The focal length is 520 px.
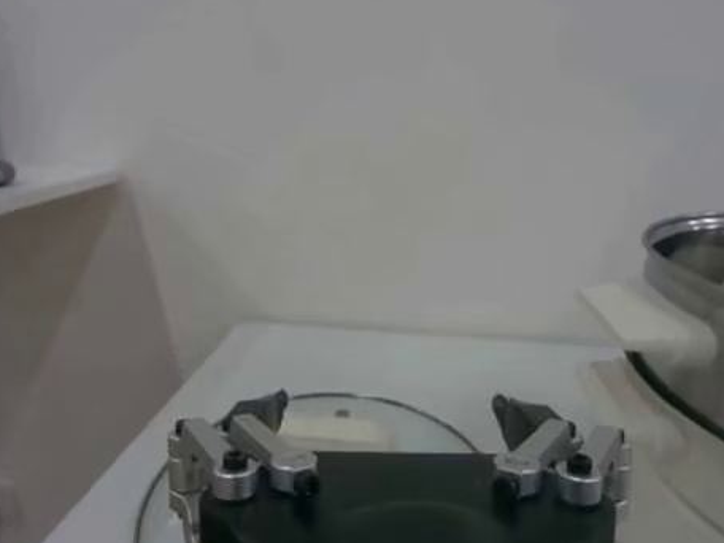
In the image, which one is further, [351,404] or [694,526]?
[351,404]

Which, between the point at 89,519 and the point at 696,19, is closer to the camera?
the point at 89,519

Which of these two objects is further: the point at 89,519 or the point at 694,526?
the point at 89,519

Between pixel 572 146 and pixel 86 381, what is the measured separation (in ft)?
2.502

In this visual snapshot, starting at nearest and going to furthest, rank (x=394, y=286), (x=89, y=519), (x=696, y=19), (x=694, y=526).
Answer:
1. (x=694, y=526)
2. (x=89, y=519)
3. (x=696, y=19)
4. (x=394, y=286)

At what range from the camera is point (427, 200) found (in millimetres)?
633

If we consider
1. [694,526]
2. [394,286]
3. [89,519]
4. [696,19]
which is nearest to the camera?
[694,526]

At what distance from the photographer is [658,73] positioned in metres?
0.549

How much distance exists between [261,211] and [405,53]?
0.259 m

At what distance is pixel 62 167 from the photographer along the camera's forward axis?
67.0 centimetres

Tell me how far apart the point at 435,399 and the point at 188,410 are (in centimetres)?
24.8

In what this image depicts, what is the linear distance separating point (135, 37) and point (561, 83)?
497 millimetres

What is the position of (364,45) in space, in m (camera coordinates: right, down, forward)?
(0.003, -0.254, 0.588)

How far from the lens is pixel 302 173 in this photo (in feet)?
2.120

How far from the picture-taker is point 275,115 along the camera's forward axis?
628 millimetres

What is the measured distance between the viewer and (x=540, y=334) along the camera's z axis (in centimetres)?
66.2

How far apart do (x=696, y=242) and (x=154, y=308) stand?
0.655m

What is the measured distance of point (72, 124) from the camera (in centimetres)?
67.1

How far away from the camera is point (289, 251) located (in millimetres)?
681

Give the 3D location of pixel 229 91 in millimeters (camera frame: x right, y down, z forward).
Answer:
(-158, -215, 627)

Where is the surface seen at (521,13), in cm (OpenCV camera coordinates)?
(17.0, -27.5, 55.3)

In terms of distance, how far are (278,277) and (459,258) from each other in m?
0.238

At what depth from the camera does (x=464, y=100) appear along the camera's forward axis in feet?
1.938
